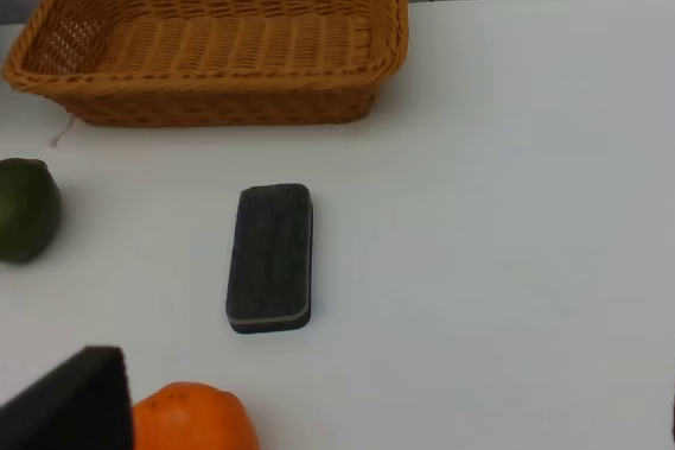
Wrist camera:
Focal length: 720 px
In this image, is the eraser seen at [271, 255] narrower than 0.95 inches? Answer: no
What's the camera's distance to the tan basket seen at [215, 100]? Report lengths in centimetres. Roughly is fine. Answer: 52 centimetres
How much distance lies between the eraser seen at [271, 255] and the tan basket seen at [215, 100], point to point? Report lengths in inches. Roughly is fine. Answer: 5 inches
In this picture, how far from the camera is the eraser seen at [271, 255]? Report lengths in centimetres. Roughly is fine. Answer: 45 centimetres
